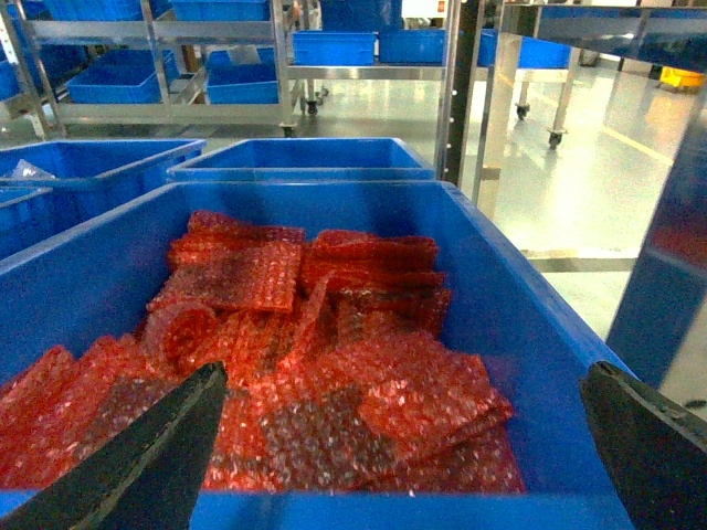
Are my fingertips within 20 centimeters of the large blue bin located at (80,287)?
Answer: no
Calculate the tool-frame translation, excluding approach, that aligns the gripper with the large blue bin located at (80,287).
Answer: left by 23.3 centimeters; down by 11.2 centimeters
